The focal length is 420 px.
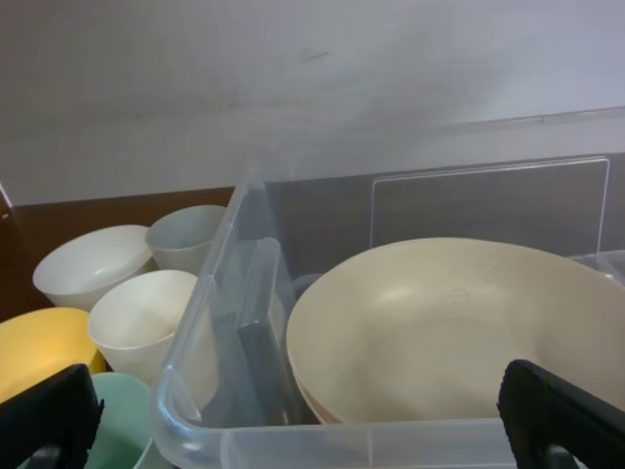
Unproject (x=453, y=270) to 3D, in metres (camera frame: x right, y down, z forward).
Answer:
(0.108, 0.027, 0.324)

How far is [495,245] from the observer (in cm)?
31.8

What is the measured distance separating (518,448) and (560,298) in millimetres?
225

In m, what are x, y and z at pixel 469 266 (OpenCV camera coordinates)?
(0.119, 0.024, 0.321)

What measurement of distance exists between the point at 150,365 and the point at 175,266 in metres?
0.10

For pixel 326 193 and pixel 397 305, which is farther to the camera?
pixel 326 193

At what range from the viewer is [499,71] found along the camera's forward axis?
54.5 cm

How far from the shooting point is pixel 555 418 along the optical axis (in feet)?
0.25

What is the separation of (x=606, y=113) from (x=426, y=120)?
27.2cm

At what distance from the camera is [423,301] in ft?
1.09

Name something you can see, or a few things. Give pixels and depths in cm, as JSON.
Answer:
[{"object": "container", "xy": [336, 442], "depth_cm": 13.0}, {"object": "cream bowl", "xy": [473, 325], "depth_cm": 30.9}]

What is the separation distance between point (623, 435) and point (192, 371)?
0.457ft

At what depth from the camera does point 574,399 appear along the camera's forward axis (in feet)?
0.24

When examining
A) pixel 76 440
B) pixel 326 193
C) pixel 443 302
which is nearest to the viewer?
pixel 76 440

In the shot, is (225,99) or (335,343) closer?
(335,343)

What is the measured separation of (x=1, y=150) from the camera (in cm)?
65.8

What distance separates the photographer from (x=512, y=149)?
341 millimetres

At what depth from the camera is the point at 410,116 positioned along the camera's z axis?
58.2 cm
